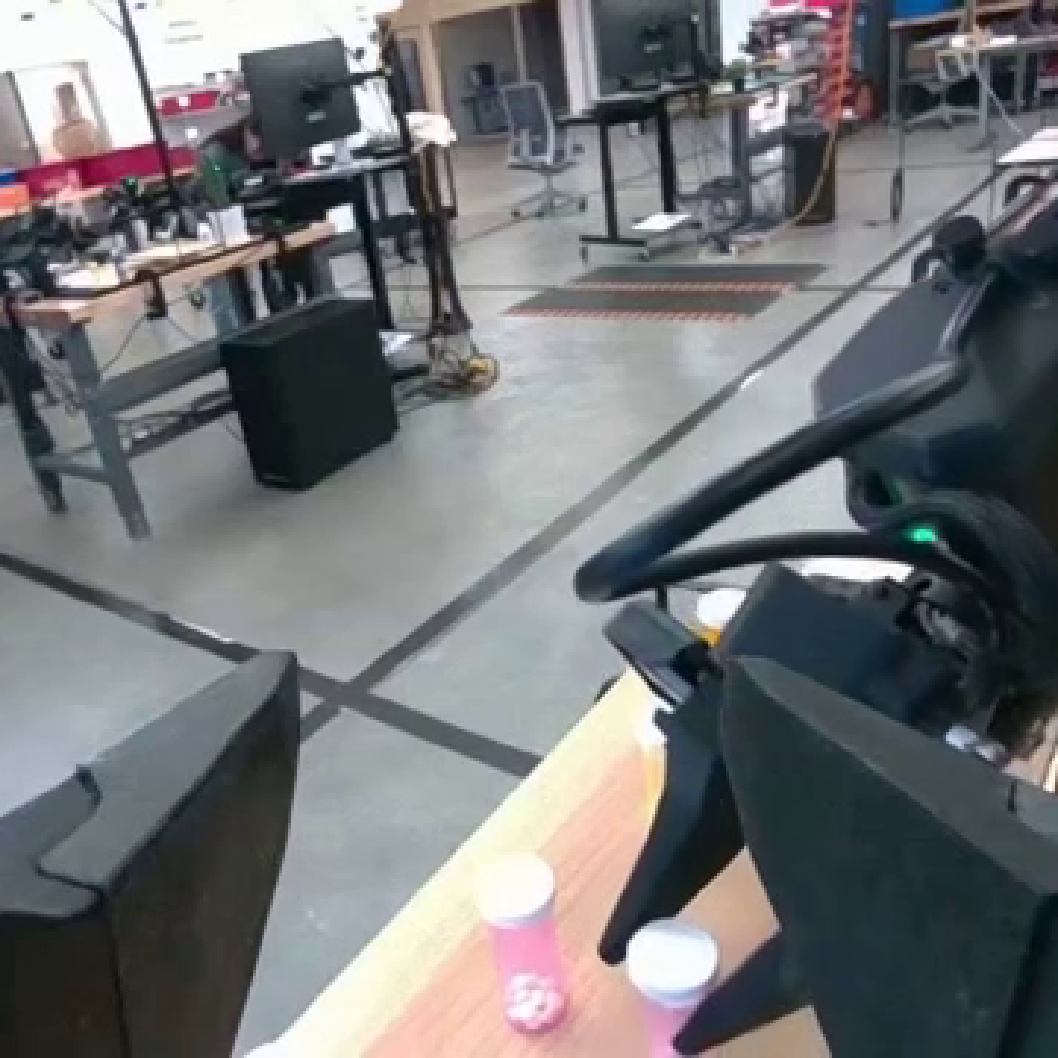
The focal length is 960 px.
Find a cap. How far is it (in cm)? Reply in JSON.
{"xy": [668, 944], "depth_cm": 28.2}
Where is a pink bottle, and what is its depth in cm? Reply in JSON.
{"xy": [518, 880], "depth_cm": 31.8}
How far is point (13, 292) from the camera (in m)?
3.436
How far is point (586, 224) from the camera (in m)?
5.994
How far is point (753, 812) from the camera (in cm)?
9.7
